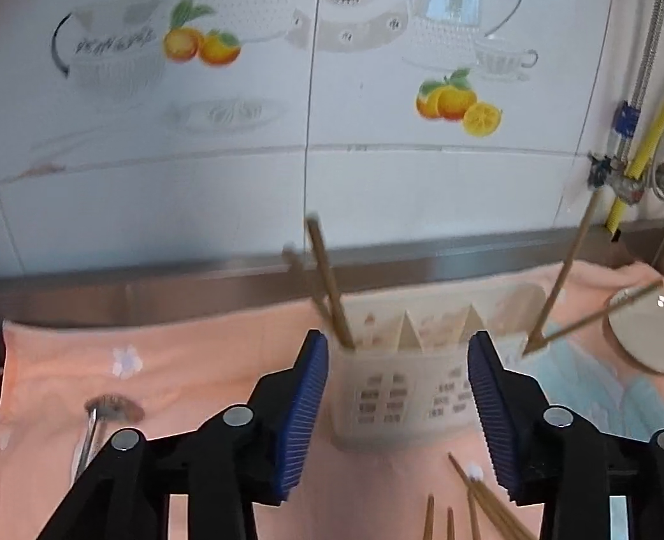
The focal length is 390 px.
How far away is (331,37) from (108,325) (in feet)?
1.18

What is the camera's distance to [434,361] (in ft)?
0.89

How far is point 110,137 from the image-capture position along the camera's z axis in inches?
11.47

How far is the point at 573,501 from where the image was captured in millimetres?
50

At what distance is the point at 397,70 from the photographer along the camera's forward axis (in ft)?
1.02

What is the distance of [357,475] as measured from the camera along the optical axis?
0.32 meters

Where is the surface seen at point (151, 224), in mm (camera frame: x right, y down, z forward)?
(-176, -41, 350)

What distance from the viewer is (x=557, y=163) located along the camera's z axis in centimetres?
40.7

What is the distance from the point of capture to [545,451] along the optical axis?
0.218ft

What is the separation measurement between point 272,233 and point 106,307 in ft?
0.65

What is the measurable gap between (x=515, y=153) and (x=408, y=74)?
0.16 m

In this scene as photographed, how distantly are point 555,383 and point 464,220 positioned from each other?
0.23 metres

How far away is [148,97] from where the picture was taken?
280 millimetres

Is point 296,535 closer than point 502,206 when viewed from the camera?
Yes

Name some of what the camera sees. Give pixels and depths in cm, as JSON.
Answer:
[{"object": "metal spoon", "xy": [111, 409], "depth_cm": 32.1}, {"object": "small white plate", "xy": [659, 334], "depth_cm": 43.0}, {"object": "white slotted utensil caddy", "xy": [413, 385], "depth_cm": 28.7}]

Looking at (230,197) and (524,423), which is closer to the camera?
(524,423)

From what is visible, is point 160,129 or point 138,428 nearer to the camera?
point 160,129

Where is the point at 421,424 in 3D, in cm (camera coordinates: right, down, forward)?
(7.5, 13.9, 32.6)
